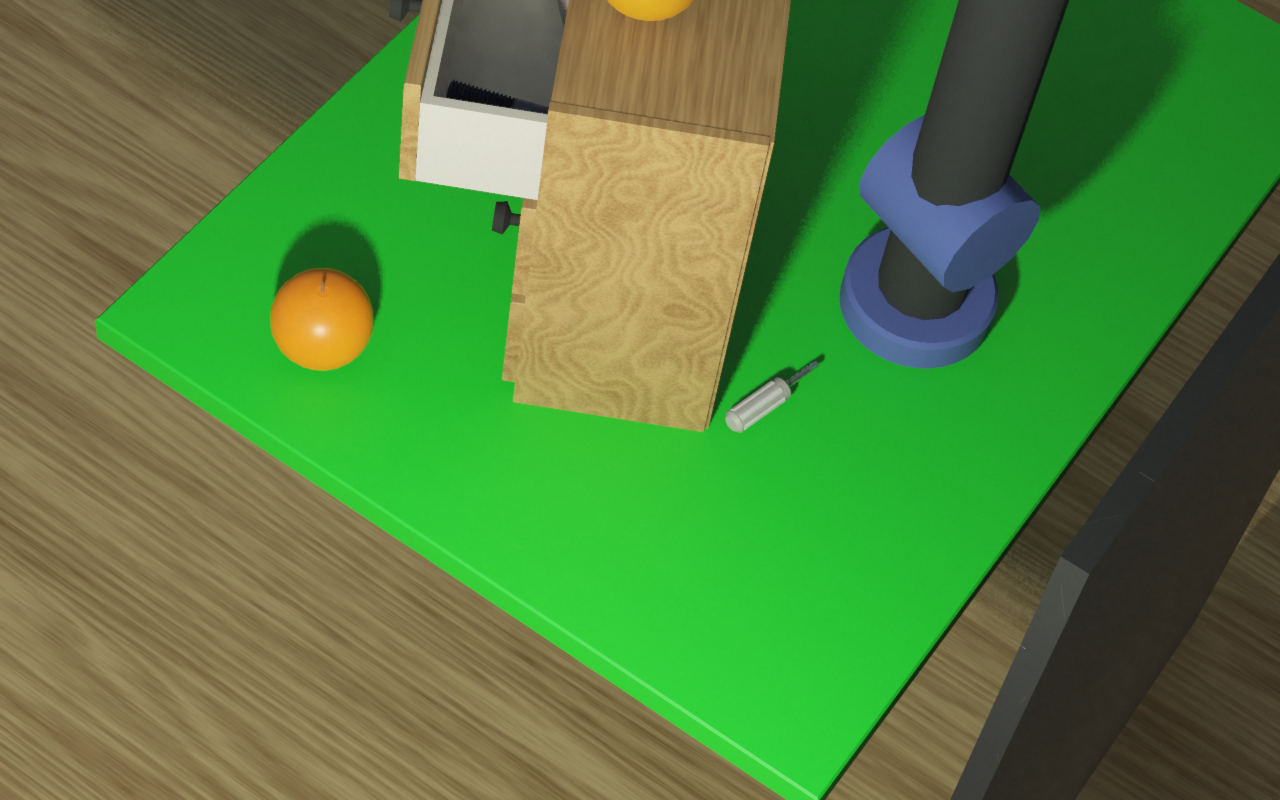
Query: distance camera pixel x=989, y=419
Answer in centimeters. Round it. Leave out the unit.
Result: 227
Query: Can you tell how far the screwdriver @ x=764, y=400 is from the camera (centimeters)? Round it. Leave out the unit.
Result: 223
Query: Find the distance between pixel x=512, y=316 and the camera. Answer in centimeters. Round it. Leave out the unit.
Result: 215
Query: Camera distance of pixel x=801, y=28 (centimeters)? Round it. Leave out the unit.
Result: 249
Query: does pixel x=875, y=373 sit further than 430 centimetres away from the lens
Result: no
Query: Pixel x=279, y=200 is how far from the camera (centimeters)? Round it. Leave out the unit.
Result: 231
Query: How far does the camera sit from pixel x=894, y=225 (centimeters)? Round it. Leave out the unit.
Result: 219
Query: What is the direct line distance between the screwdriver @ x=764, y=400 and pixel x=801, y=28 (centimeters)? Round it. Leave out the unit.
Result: 43
